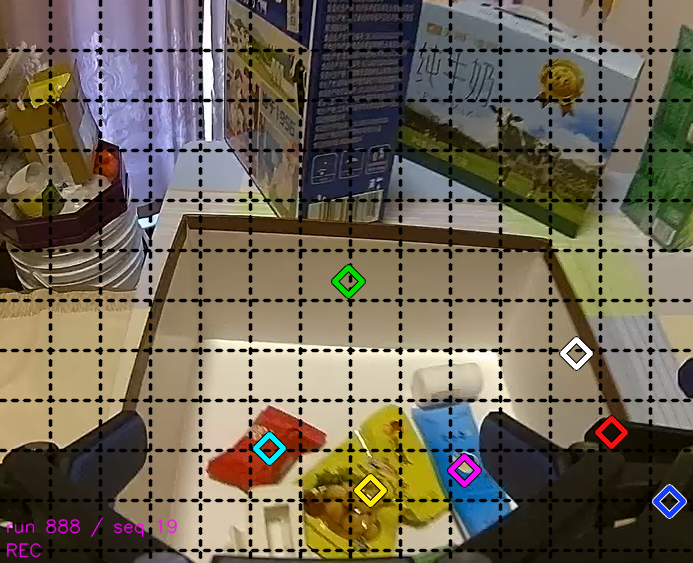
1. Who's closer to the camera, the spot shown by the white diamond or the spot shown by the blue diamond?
It looks like the spot shown by the blue diamond is nearer.
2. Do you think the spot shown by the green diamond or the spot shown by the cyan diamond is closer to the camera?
The spot shown by the cyan diamond is closer.
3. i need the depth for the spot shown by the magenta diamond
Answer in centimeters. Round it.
About 32 cm from the camera.
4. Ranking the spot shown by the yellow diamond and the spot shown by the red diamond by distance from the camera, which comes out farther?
It would be the spot shown by the yellow diamond.
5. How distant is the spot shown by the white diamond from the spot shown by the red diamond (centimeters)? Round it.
Approximately 13 cm.
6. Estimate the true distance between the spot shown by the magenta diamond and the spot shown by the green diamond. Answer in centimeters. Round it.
Around 15 cm.
